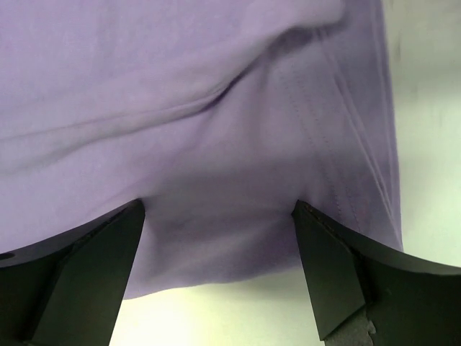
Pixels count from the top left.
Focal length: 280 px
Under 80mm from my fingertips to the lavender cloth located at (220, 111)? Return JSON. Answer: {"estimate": true}
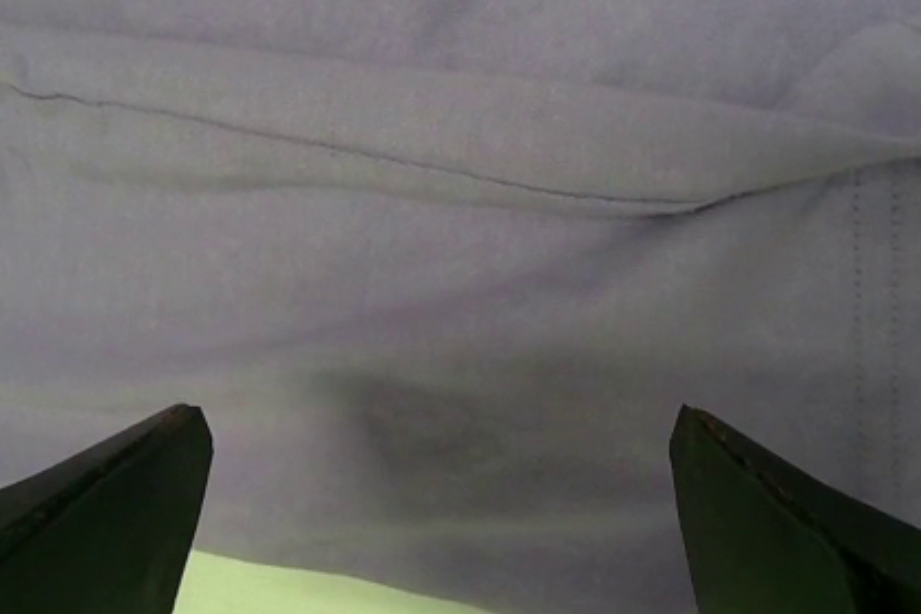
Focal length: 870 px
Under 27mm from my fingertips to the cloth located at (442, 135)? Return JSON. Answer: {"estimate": false}
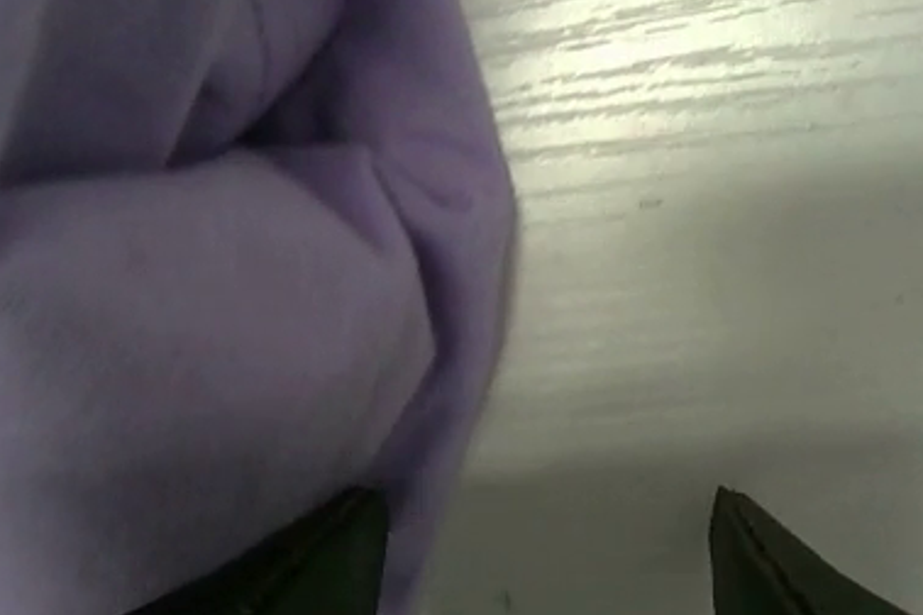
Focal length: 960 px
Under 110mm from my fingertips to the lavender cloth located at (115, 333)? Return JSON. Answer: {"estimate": true}
